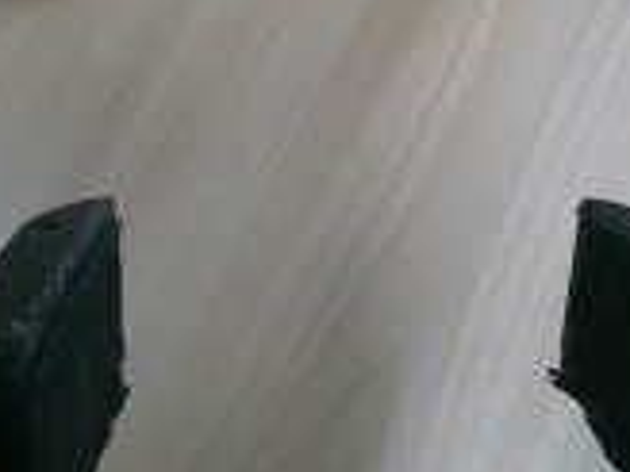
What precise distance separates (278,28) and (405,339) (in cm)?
7.2

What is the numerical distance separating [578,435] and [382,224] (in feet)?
0.187

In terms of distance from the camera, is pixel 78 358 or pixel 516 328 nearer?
pixel 78 358

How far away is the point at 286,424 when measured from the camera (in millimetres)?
164

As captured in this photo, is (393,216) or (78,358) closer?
(78,358)

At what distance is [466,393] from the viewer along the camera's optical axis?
0.169 metres

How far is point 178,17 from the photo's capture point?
0.179m

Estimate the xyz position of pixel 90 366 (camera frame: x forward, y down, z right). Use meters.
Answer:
(0.089, 0.014, -0.024)

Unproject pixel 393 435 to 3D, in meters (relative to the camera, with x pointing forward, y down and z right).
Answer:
(0.166, 0.039, 0.015)

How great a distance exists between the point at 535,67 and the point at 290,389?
0.088 m

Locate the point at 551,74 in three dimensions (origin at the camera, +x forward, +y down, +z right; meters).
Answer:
(0.184, -0.035, 0.051)

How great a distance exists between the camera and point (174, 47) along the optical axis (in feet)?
0.581

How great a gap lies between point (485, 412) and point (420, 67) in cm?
7.4

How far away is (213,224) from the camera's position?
0.171 metres

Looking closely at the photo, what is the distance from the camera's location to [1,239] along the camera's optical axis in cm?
16.6

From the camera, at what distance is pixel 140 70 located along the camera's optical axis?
175 millimetres

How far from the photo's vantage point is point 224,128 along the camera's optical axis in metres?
0.175

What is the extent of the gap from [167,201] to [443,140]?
0.060 metres

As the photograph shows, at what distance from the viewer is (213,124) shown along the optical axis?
6.88 inches

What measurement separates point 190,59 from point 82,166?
0.032 metres
